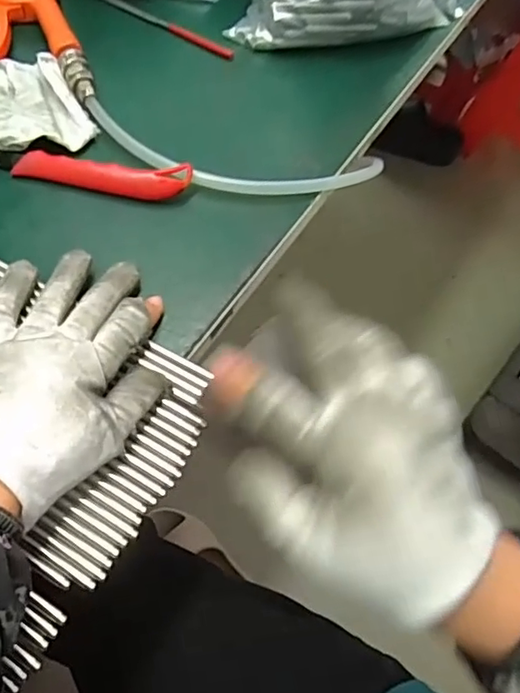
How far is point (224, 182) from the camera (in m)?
0.391
